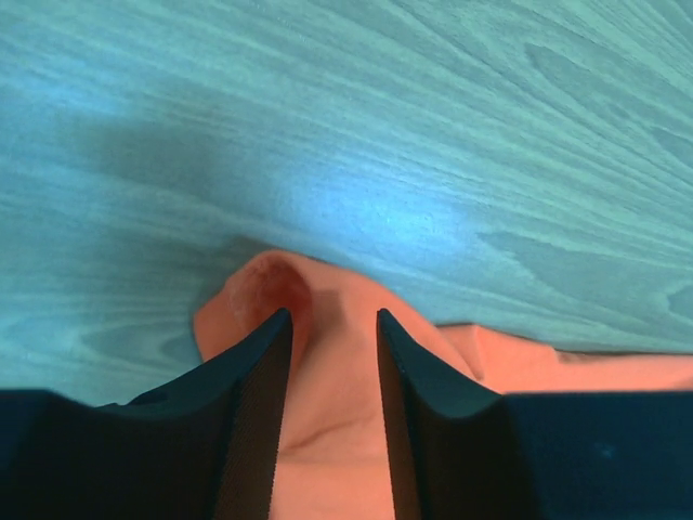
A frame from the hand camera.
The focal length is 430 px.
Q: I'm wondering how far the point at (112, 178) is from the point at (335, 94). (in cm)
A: 9.1
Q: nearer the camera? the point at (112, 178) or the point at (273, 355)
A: point at (273, 355)
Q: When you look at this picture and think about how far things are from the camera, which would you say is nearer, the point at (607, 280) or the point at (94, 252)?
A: point at (94, 252)
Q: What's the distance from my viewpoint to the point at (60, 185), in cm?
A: 14.2
